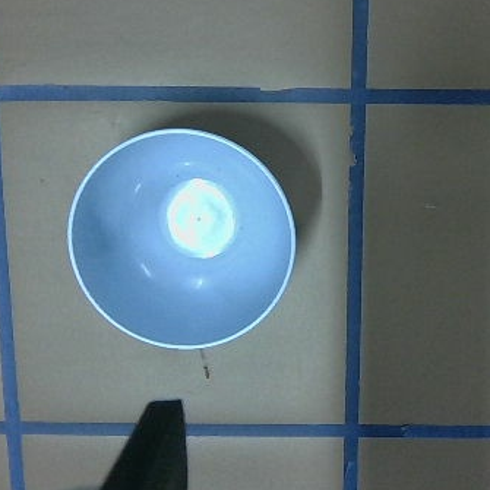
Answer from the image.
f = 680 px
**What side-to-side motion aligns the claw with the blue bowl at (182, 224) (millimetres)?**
117 millimetres to the left

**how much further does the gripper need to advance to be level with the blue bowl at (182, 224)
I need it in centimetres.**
29.3 centimetres

